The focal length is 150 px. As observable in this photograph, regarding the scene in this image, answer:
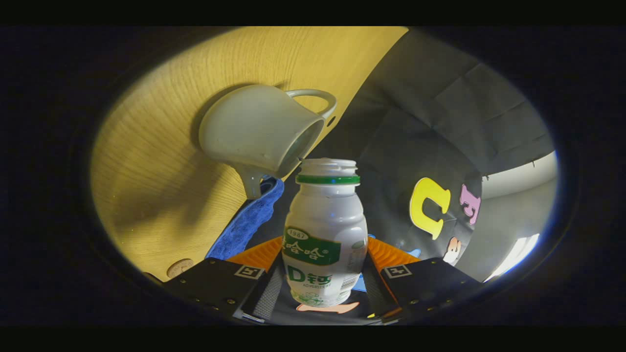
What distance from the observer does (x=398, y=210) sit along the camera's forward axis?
57.5 cm

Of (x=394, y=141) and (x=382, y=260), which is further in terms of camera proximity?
(x=394, y=141)

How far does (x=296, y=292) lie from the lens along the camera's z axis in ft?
0.329

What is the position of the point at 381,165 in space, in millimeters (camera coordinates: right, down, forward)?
(308, -112, 611)

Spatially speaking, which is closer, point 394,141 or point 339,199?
point 339,199

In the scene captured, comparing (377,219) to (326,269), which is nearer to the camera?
(326,269)

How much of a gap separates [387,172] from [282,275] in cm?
64.5

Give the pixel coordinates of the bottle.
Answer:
(325, 235)

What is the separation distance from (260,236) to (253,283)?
1.427 ft

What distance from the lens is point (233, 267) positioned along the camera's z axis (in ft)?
0.226

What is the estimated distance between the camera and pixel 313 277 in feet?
0.281

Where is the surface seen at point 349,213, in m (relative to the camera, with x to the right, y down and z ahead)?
(0.022, 0.018, 0.087)

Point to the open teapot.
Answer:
(258, 132)

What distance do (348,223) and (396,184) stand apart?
643 mm

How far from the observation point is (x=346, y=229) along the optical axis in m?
0.083

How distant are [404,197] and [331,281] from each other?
0.659 meters

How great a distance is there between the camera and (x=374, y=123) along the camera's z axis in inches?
23.10

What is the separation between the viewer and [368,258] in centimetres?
9.9

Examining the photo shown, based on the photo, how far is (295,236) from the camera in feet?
0.286
